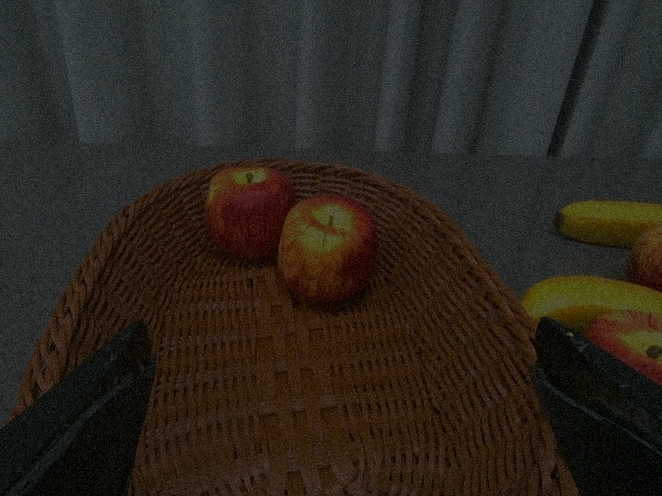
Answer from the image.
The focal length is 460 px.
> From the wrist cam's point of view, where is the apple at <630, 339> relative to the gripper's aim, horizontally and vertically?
0.183 metres to the right, 0.114 metres down
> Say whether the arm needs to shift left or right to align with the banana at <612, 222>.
Right
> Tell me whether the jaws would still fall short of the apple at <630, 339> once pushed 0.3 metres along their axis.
Nope
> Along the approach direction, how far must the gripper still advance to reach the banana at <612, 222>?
0.282 metres
